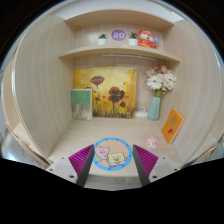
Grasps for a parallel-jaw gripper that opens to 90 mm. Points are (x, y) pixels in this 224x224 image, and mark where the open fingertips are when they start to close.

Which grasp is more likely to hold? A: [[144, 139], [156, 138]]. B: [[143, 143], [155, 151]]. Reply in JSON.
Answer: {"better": "A", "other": "slips"}

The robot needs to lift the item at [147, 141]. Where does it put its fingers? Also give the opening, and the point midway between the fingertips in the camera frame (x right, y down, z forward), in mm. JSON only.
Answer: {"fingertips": [[145, 140], [158, 145]], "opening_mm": 90, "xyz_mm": [232, 185, 451]}

